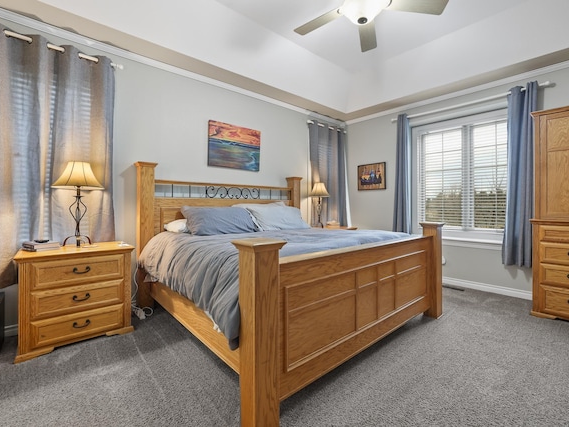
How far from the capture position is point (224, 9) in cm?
292

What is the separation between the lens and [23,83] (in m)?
2.41

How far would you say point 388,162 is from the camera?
4482 millimetres

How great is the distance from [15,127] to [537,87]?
4960 mm

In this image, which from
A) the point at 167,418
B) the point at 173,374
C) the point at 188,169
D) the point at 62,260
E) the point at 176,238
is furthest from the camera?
the point at 188,169

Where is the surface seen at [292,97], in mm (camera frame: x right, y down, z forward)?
(118, -1614, 4042)

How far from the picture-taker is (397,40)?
3.44 metres

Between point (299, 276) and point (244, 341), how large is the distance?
1.33 ft

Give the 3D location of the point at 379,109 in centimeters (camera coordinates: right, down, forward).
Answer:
(149, -162, 447)

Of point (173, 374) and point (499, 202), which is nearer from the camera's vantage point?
point (173, 374)

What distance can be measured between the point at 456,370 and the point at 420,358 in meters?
0.22

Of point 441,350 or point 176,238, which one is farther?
point 176,238

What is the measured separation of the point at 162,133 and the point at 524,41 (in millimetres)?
3918

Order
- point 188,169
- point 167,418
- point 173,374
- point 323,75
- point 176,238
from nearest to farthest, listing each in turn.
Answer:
point 167,418 → point 173,374 → point 176,238 → point 188,169 → point 323,75

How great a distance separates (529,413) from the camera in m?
1.41

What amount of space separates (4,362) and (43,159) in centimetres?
151

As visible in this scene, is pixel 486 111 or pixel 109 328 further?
pixel 486 111

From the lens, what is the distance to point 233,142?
374 cm

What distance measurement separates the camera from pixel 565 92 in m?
2.94

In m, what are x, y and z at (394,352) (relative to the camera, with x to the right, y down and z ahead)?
(0.79, 0.99, 2.05)

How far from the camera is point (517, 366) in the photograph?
1827 mm

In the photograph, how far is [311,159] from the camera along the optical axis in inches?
180

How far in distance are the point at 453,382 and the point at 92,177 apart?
297cm
